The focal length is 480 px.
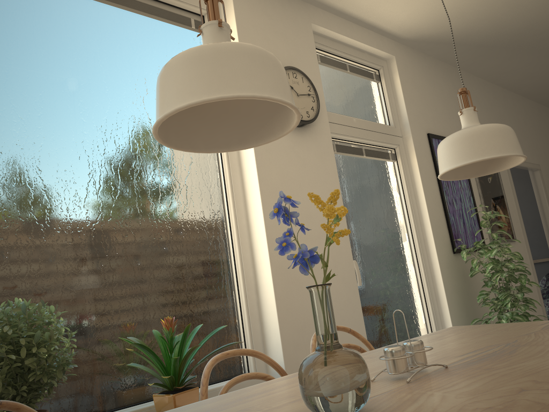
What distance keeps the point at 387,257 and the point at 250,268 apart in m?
1.21

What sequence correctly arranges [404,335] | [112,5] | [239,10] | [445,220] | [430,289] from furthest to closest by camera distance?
[445,220] > [430,289] > [404,335] > [239,10] > [112,5]

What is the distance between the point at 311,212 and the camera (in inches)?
109

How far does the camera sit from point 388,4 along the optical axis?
3.42 metres

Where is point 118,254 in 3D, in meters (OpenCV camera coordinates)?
(-0.70, 0.23, 2.13)

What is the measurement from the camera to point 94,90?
2252 mm

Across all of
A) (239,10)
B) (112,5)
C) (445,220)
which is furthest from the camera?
(445,220)

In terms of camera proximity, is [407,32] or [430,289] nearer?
[430,289]

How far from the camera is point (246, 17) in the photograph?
282 centimetres

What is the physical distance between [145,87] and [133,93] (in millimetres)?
82

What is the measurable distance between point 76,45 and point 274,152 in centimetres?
114

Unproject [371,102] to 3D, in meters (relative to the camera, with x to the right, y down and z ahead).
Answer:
(0.75, -0.78, 3.70)

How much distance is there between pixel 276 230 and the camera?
101 inches

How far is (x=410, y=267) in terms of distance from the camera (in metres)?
3.50

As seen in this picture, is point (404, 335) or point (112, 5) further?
point (404, 335)

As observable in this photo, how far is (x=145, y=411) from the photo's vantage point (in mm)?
2004

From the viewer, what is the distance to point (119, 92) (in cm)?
234

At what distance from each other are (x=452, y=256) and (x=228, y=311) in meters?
2.06

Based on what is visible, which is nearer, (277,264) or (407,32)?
(277,264)

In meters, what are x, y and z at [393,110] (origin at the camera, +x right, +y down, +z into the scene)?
(0.95, -0.74, 3.82)

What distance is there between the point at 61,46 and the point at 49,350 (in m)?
1.39

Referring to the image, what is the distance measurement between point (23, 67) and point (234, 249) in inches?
51.3

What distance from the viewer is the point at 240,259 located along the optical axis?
8.32 ft
